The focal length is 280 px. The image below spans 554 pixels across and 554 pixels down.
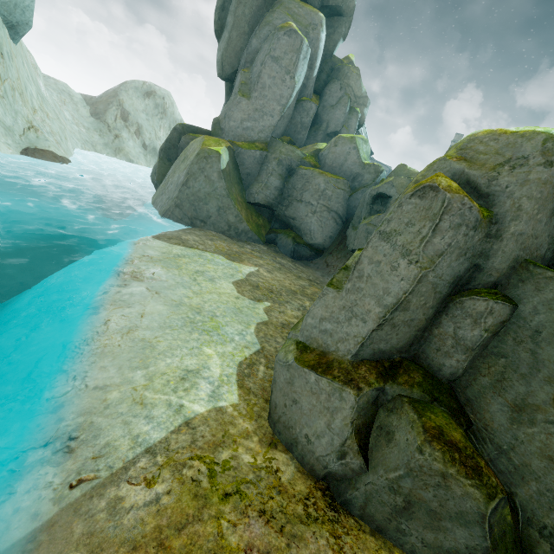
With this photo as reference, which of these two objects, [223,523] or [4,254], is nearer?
[223,523]

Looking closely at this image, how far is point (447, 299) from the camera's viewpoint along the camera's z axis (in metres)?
4.18

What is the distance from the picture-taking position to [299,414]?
4559 mm

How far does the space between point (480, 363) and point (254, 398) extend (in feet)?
12.9

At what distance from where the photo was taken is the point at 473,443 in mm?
3779

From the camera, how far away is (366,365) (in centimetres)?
434

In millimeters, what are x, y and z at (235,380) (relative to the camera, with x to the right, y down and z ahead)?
(-898, 2211, 5922)

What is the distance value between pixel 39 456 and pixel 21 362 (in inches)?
104

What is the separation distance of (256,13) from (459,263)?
82.1 feet

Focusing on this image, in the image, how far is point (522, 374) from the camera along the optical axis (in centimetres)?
362

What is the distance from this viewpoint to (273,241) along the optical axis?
2027cm

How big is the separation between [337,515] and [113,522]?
2.77 meters

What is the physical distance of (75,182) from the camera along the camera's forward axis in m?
24.3

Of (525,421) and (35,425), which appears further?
(35,425)

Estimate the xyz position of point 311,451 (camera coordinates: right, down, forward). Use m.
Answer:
(0.53, 2.70, 4.28)

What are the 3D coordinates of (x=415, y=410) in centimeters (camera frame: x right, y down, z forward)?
(186, 179, 371)

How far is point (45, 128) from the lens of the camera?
24.3 metres

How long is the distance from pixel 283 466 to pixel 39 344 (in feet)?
19.0

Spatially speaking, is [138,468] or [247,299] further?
[247,299]

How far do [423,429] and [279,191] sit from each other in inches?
710

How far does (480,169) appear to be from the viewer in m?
3.97

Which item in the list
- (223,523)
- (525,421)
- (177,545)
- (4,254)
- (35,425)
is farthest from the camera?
(4,254)

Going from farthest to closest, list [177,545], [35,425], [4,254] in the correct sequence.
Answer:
1. [4,254]
2. [35,425]
3. [177,545]
